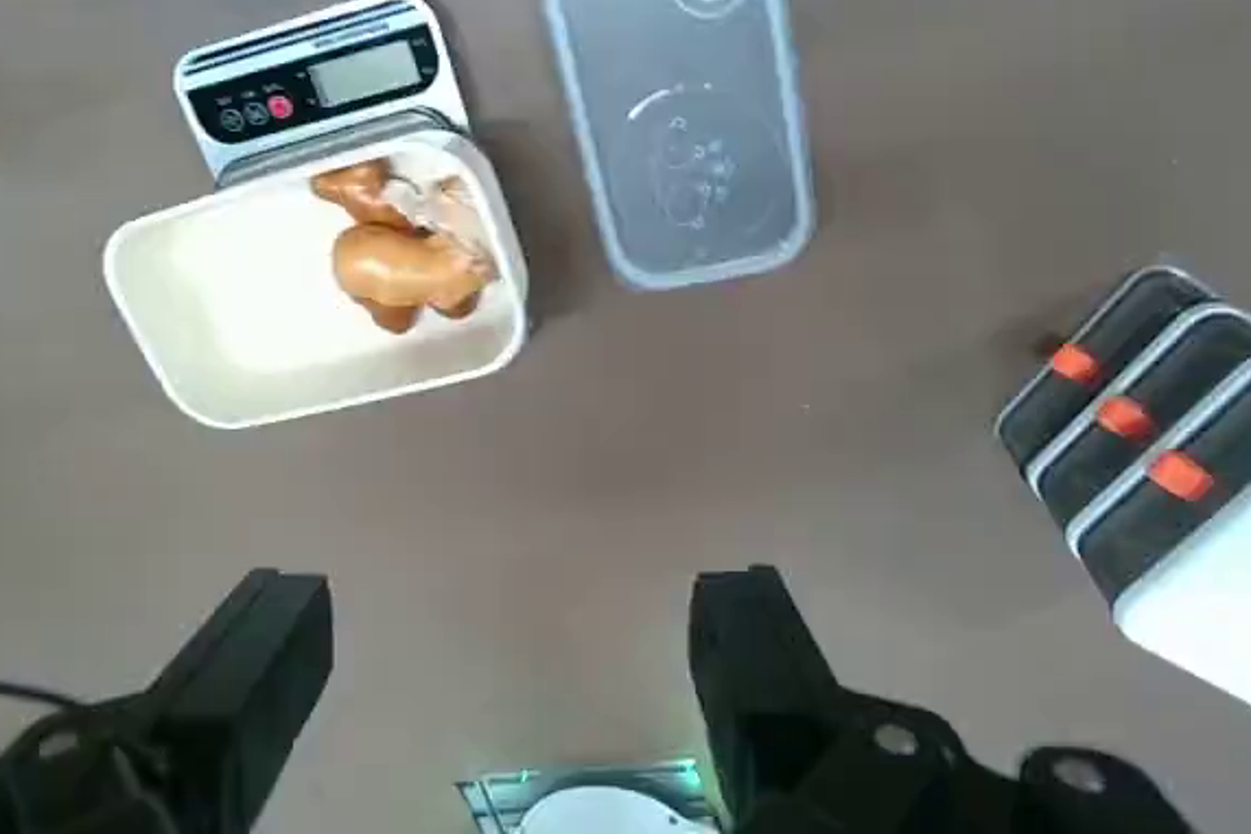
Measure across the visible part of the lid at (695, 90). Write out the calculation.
Actual size: about 11.6 cm
Endpoints: (572, 117), (796, 69)
Size in pixels = sqrt((796 - 572)^2 + (117 - 69)^2) = 229 px
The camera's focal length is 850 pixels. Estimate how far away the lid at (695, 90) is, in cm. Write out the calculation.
Depth = focal length * actual size / size in pixels = 850 * 11.6 / 229 = 43.1 cm
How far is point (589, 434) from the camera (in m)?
0.534
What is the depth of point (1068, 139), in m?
0.427
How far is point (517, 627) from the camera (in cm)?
61.3
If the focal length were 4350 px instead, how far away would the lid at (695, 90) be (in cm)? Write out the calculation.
Depth = focal length * actual size / size in pixels = 4350 * 11.6 / 229 = 220.3 cm
